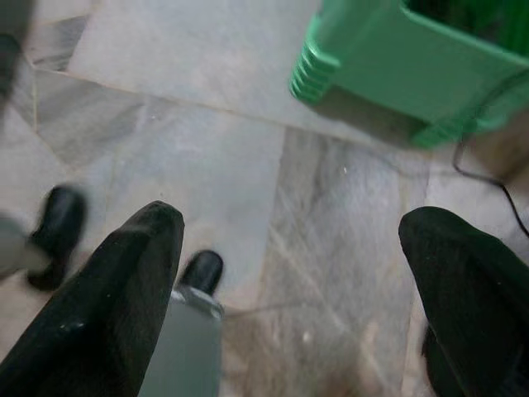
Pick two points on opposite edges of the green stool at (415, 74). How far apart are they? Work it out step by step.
True size ≈ 33.0 cm
Edges: (307, 33), (512, 112)
Size in pixels = √((512 − 307)² + (112 − 33)²) = 220 px
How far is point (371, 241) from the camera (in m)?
0.69
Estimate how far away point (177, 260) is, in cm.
9.9
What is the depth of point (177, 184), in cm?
65.3
